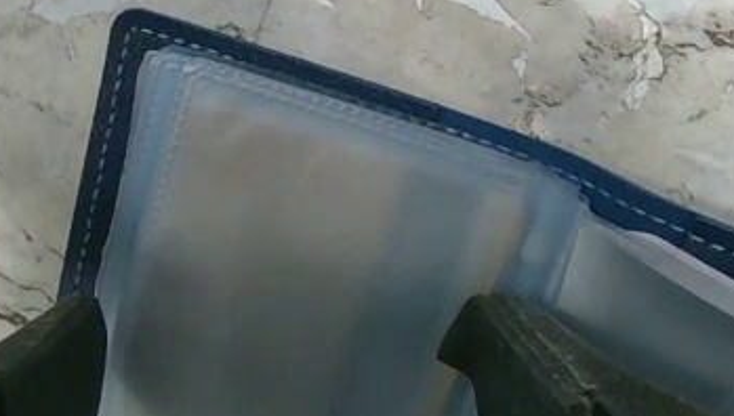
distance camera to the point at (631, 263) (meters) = 0.134
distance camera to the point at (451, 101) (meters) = 0.148
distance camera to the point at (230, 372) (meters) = 0.158
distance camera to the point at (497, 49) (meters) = 0.144
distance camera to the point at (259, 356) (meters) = 0.156
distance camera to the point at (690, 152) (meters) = 0.140
